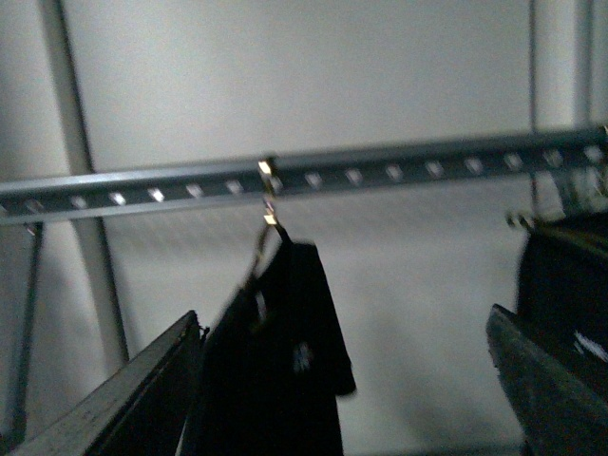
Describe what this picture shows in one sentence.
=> Black fabric items hang from a dark horizontal metal rail in front of a pale wall, with dark gripper fingers reaching in from the lower left and right.
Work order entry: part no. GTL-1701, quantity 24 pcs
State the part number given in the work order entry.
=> The part number is GTL-1701.
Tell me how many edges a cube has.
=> A cube has 12 edges.
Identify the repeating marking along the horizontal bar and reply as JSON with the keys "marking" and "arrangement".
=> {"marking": "small light spots", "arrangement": "a single row along the bar"}
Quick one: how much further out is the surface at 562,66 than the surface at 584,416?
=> 33.5 inches
